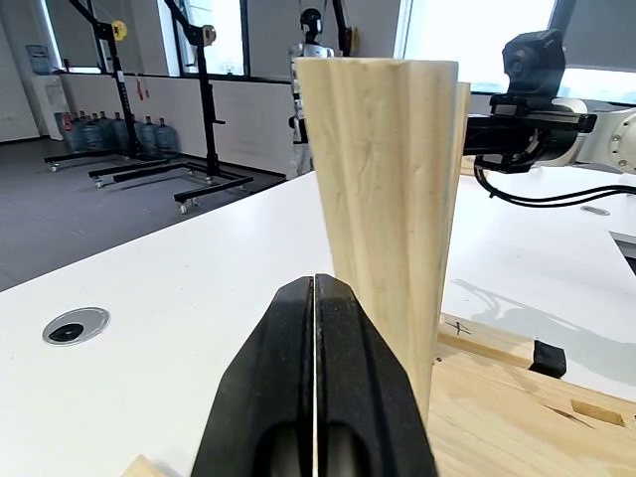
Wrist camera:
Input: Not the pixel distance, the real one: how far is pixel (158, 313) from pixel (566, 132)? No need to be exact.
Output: approx. 0.44 m
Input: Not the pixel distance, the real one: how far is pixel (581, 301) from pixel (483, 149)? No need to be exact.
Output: approx. 0.29 m
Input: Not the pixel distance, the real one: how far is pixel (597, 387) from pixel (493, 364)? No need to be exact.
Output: approx. 0.11 m
